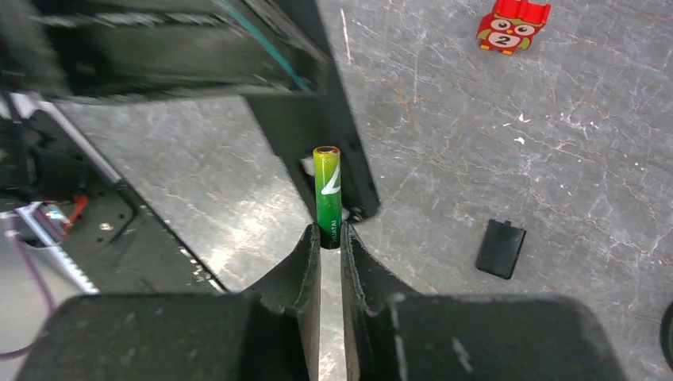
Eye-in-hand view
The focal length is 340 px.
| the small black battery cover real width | 4.0 cm. |
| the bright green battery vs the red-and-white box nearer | The bright green battery. |
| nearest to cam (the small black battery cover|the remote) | The remote. |
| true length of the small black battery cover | 6.0 cm. |
